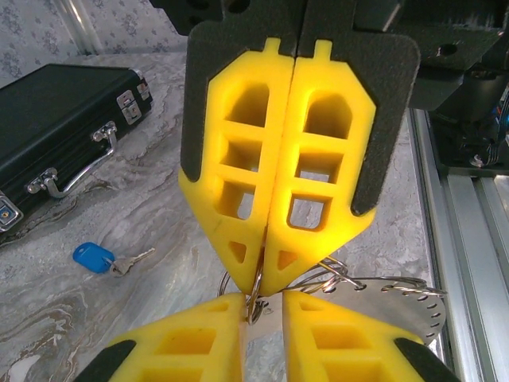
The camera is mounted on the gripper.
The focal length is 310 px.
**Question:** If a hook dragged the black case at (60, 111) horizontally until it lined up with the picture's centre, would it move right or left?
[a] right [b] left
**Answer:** [a] right

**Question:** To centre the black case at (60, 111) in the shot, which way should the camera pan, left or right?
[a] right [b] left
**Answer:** [b] left

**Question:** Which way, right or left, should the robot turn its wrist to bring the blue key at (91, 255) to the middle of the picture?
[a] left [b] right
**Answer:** [a] left

